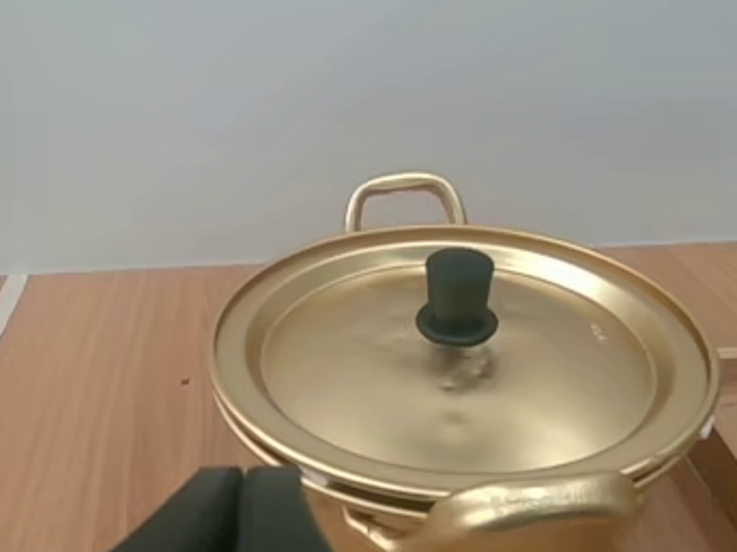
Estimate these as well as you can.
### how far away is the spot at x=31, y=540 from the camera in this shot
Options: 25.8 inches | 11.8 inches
11.8 inches

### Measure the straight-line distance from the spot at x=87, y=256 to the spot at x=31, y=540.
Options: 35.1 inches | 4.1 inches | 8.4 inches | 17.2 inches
8.4 inches

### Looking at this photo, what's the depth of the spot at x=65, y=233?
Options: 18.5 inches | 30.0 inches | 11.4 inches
18.5 inches

